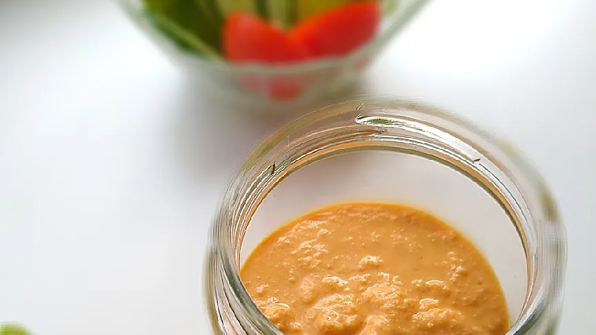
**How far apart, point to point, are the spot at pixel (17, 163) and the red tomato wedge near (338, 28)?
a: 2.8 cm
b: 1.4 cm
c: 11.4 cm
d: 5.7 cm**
c

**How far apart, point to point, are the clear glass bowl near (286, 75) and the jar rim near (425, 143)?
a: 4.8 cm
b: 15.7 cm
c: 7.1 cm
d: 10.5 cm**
c

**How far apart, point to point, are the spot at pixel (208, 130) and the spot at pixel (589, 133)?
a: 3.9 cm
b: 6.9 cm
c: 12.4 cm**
c

